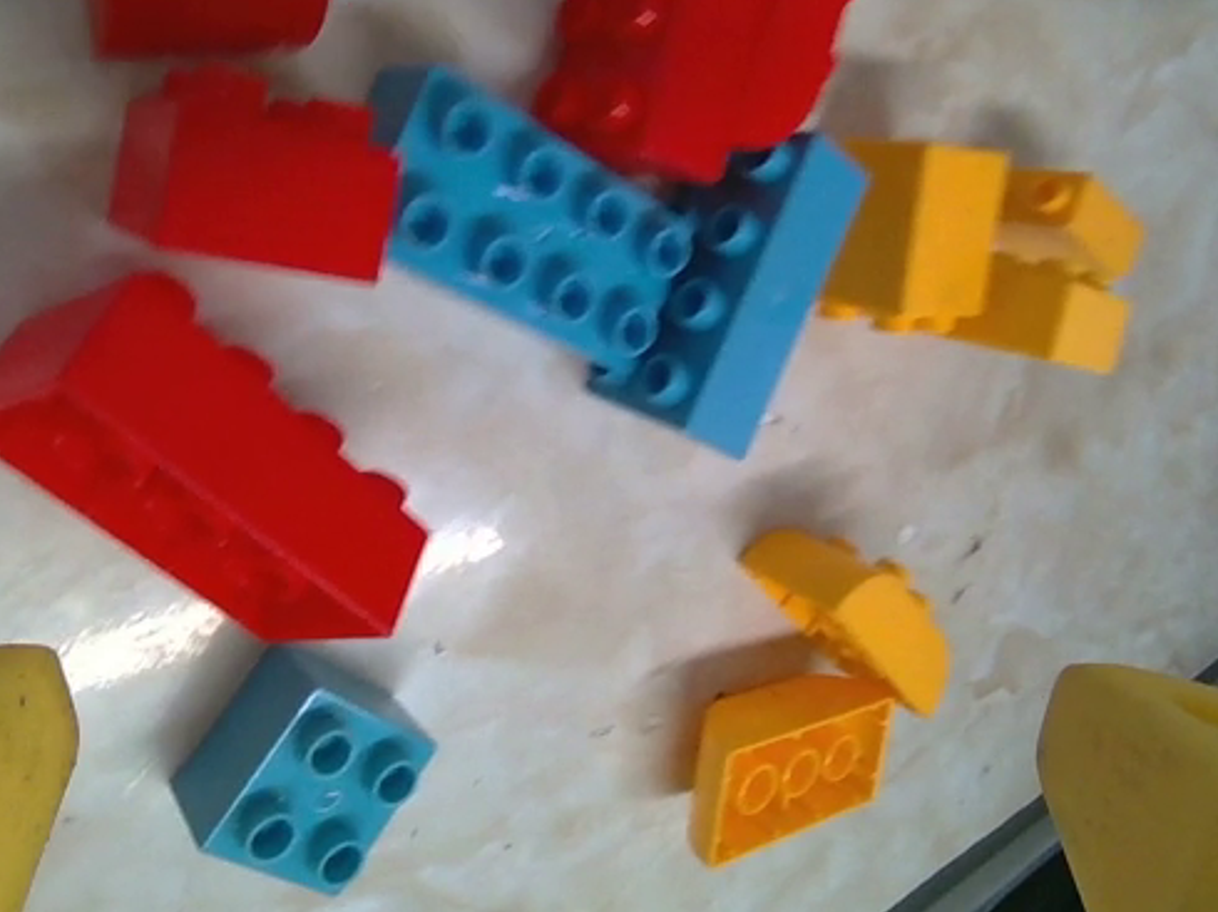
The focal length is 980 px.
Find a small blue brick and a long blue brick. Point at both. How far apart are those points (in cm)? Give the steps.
Small blue brick: at (299, 776), depth ≈ 16.5 cm
Long blue brick: at (513, 217), depth ≈ 16.6 cm
Offset in the image plane ≈ 10.1 cm
Depth offset = 16.6 − 16.5 = 0.1 cm
Distance = √(offset in the image plane² + depth offset²) = √(10.1² + 0.1²) = 10.1 cm
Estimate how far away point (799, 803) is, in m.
0.255
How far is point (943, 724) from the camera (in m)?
0.329
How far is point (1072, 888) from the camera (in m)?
0.411
